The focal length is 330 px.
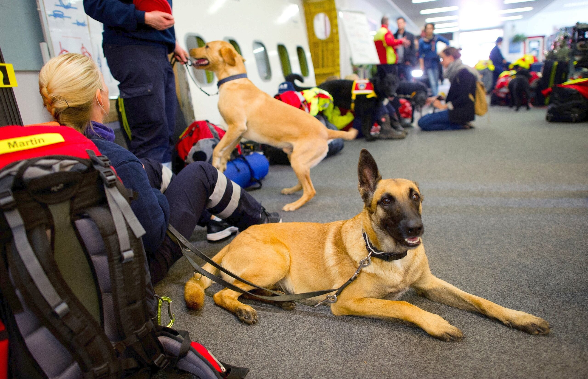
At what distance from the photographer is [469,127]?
22.8 ft

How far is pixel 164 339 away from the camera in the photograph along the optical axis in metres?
1.16

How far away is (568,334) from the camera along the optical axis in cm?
131

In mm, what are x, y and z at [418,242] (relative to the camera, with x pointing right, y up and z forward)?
(522, -223, 1390)

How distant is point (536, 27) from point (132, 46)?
28801 mm

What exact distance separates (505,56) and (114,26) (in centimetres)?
2803

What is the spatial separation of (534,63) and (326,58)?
9459 mm

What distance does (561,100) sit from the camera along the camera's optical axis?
6.45m

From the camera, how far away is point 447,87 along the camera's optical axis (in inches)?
712

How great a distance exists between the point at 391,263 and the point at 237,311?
2.51ft

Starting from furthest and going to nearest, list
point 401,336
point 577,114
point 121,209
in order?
point 577,114, point 401,336, point 121,209

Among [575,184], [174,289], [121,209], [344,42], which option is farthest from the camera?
[344,42]

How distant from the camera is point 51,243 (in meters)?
0.86

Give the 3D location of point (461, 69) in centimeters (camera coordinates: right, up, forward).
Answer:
(330, 237, 652)

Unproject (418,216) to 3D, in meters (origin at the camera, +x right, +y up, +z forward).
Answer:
(0.54, -0.12, 1.42)

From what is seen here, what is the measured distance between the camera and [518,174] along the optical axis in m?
3.60

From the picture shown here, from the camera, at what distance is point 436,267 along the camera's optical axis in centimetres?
192

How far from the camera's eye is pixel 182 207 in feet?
5.88

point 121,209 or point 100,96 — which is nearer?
point 121,209

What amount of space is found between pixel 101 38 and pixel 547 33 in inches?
1122

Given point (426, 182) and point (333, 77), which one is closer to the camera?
point (426, 182)

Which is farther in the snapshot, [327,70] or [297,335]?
[327,70]

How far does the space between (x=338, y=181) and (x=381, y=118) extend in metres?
2.92
